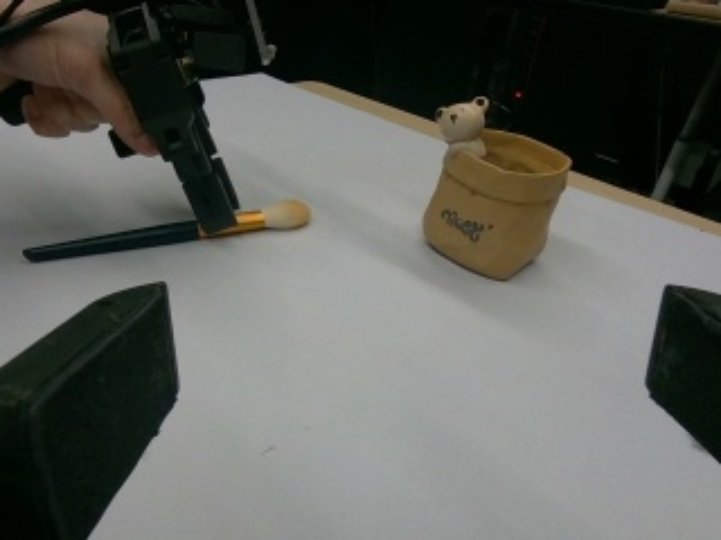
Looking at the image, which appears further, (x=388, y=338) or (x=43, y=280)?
(x=43, y=280)

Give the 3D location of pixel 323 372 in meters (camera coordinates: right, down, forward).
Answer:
(-0.018, 0.051, 0.246)

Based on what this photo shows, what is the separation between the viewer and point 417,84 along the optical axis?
166.2 centimetres

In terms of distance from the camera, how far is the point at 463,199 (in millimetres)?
309

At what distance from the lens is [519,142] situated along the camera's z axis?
1.097ft

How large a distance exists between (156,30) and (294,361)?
0.619 ft

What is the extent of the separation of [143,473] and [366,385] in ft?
0.338

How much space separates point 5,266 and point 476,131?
0.979 ft

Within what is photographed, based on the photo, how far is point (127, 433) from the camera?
73 mm

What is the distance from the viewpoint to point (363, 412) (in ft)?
0.747

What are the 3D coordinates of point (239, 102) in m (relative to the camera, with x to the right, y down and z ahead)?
(-0.147, -0.206, 0.601)

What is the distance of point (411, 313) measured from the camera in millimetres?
289

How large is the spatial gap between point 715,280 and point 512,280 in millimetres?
152

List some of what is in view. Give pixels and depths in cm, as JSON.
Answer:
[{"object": "pouch", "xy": [496, 208], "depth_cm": 29.6}, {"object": "brush", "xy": [163, 232], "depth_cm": 32.6}]

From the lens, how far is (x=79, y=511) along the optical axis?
0.205ft

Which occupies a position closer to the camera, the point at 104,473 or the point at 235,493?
the point at 104,473

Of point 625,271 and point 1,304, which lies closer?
point 1,304

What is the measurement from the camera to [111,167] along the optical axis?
1.389 feet
